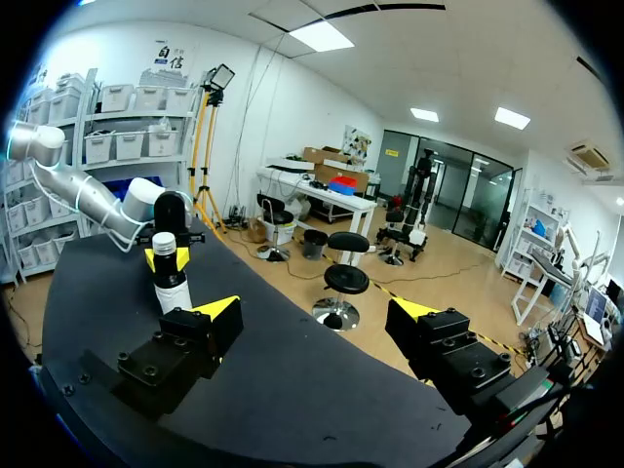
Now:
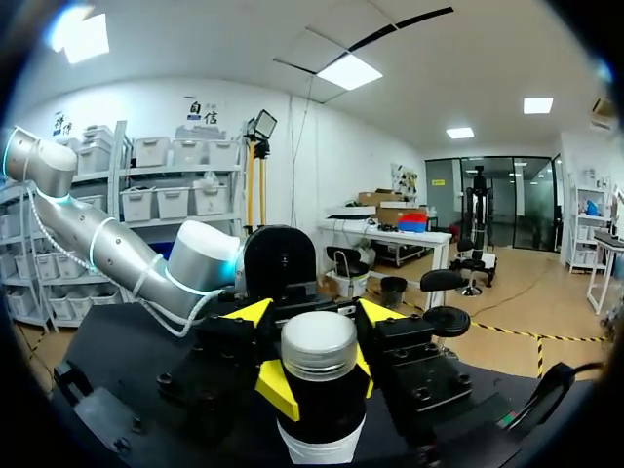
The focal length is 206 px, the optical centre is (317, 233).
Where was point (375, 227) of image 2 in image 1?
[307, 183]
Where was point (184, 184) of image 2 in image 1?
[141, 128]
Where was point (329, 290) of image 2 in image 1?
[257, 233]
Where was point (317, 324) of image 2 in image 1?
[157, 235]
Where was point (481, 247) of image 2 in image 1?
[412, 223]
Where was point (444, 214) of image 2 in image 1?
[390, 183]
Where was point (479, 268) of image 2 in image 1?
[404, 241]
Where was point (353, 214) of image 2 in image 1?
[291, 167]
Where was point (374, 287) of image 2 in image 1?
[301, 237]
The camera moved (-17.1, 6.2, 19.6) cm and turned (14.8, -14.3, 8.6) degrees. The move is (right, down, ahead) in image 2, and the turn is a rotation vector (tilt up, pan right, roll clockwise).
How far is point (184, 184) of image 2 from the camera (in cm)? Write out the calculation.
In image 1: (141, 128)
Lens distortion: too large to triangulate
Depth by eye ≈ 155.7 cm
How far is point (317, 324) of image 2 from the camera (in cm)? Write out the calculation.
In image 1: (157, 235)
Lens distortion: too large to triangulate
Depth by eye ≈ 9.2 cm
